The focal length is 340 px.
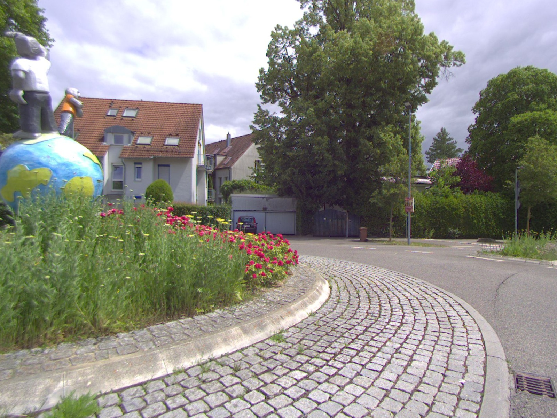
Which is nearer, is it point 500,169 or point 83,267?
point 83,267

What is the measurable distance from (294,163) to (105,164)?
52.4 feet

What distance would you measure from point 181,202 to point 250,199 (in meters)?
7.19

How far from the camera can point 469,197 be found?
27713 mm

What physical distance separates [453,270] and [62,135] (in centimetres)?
1022

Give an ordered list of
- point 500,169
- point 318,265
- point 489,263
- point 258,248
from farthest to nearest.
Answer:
point 500,169 → point 489,263 → point 318,265 → point 258,248

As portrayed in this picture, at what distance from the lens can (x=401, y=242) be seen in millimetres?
20134

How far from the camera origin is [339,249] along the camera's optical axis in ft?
49.8

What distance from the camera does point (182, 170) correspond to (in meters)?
30.4

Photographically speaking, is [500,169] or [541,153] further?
[500,169]

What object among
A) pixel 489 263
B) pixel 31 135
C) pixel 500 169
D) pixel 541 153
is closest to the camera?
pixel 31 135

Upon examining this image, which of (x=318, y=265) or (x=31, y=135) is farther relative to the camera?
(x=318, y=265)

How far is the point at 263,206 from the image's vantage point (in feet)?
102

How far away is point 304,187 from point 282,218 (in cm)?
667

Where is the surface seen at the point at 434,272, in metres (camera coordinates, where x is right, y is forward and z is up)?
(4.19, 8.96, -1.64)

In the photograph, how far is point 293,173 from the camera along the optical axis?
24.5m

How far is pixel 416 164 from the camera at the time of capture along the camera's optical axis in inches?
1110

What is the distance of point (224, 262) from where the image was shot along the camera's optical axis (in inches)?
185

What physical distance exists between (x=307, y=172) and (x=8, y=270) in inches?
901

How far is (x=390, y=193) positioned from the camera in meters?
23.0

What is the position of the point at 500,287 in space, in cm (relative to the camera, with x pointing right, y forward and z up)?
(475, 702, -161)

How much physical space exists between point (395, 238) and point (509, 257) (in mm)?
10610

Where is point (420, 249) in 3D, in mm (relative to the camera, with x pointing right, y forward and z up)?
(6424, 15137, -1787)
